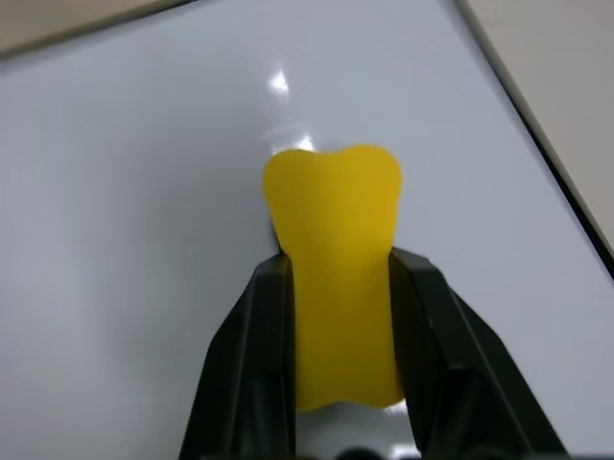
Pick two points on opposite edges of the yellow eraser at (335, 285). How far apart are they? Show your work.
Actual size: about 5.8 cm
Opposite edges: (330, 153), (340, 400)
Apparent size = sqrt((340 - 330)^2 + (400 - 153)^2) = 247 px
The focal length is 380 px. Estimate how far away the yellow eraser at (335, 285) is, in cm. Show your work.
Depth = focal length * actual size / apparent size = 380 * 5.8 / 247 = 8.9 cm
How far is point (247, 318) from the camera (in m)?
0.069
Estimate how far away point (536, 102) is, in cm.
13.6
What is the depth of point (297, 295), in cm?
9.0
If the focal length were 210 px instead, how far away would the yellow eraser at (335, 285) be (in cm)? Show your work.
Depth = focal length * actual size / apparent size = 210 * 5.8 / 247 = 4.9 cm
